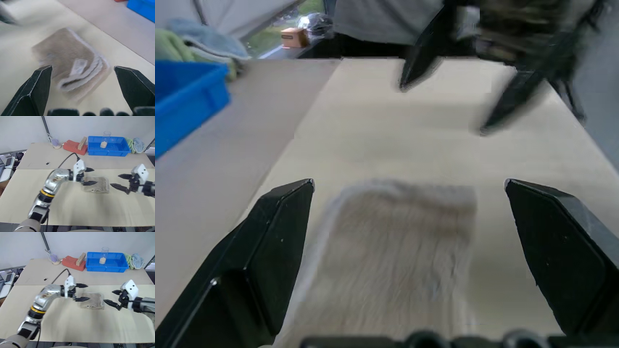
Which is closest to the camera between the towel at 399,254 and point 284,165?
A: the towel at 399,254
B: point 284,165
A: the towel at 399,254
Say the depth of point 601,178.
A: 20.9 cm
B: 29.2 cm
B: 29.2 cm
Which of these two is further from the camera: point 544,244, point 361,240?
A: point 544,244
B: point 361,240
B: point 361,240
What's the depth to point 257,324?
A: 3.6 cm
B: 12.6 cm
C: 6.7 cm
C: 6.7 cm
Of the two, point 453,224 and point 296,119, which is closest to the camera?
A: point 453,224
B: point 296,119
A: point 453,224
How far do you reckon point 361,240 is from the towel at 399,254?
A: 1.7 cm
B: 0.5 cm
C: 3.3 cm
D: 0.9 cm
C: 3.3 cm
